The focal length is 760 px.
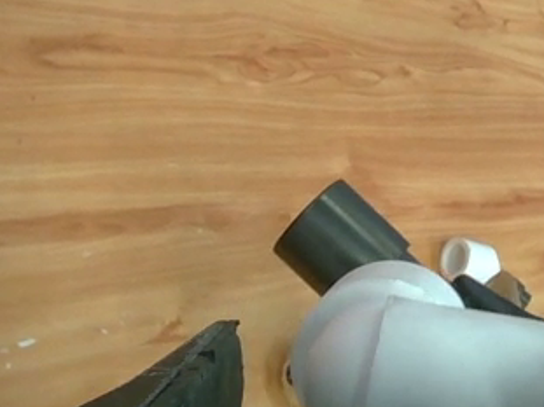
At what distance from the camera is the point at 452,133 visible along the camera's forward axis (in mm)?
613

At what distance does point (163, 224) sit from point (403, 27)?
0.928 ft

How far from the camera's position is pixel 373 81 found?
57.1 cm

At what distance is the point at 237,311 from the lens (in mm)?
451

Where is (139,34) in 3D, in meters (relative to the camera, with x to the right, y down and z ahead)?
(-0.074, -0.097, 0.460)

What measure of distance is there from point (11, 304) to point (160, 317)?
3.01 inches

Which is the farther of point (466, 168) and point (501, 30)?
point (501, 30)

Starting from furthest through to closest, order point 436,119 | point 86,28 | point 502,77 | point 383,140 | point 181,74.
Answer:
point 502,77, point 436,119, point 383,140, point 181,74, point 86,28

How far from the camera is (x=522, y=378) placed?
0.425 feet

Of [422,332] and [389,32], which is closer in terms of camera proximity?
[422,332]

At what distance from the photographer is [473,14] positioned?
674 mm

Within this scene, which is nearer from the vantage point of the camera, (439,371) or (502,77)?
(439,371)

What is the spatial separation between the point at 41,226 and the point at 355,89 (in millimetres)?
255

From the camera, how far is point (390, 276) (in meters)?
0.16

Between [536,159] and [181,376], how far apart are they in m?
0.63

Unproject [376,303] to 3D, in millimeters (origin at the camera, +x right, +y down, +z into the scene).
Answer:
(21, 19, 146)

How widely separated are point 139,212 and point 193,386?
0.33m

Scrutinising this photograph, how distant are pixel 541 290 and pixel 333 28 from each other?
28.9cm

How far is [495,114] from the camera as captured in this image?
65.9cm

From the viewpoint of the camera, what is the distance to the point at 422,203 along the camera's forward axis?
0.57 metres

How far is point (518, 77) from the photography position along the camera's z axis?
694mm

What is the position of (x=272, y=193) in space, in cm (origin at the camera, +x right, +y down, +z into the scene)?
(0.2, -0.6, 48.8)

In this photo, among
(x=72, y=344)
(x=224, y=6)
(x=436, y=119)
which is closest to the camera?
(x=72, y=344)
